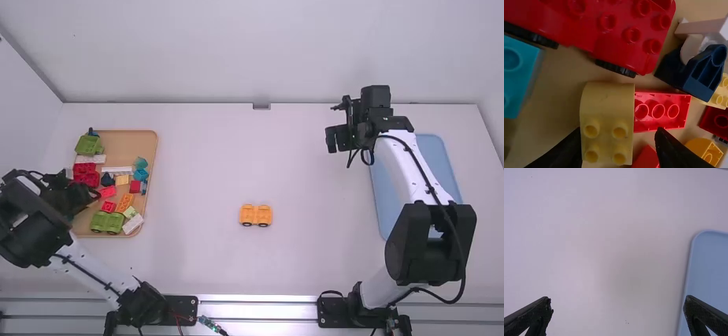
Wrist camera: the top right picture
<question>What distance separates the yellow block at pixel (607, 112) from the camera? I need it in centimeters. Number only.</question>
<answer>8.0</answer>
<question>How distant is the point at (606, 142) from the yellow block at pixel (607, 112)? I need it in centimeters. Number only.</question>
<answer>1.9</answer>
<question>Could you tell me how far apart the point at (559, 112) and the point at (511, 143) really are? I need it in centimeters. Number only.</question>
<answer>3.4</answer>
<question>Does the gap between the lens and the point at (559, 112) exceed 20 cm? Write 1 for yes and 0 for no.</question>
<answer>0</answer>
<question>Find out if the point at (606, 142) is farther than 10 cm from the camera
Write 1 for yes and 0 for no.</question>
<answer>0</answer>
<question>The point at (610, 40) is how far from the camera? I need it in centimeters. Number only.</question>
<answer>7.5</answer>
<question>What's the z-distance of the point at (536, 141) from the camera? I need it in centimeters. Number only.</question>
<answer>9.1</answer>
